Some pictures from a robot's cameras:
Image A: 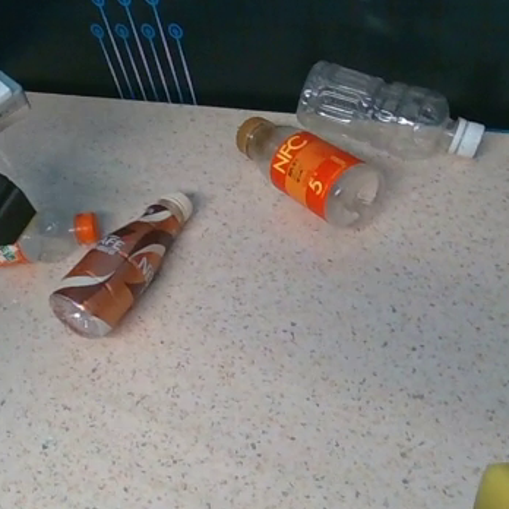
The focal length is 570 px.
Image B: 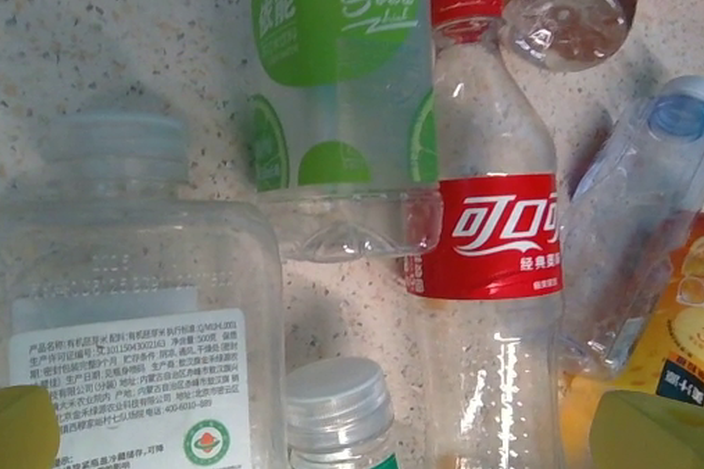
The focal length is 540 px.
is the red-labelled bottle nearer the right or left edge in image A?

left

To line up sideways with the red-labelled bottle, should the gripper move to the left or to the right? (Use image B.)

right

